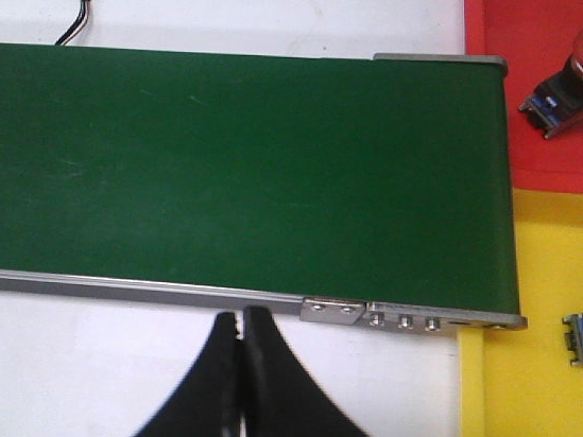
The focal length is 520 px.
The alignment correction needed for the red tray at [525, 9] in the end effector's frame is 21.7 cm right and 7.2 cm up.
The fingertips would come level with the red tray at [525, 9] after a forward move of 34.4 cm.
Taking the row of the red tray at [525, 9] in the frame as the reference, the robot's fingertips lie below it.
